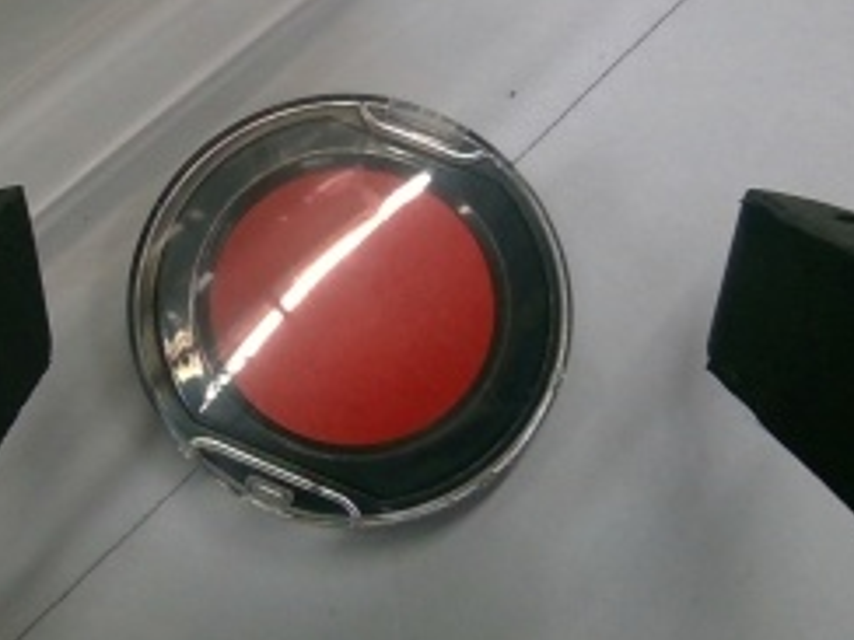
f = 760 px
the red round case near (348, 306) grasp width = 6 cm
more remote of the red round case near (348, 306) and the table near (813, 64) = The table
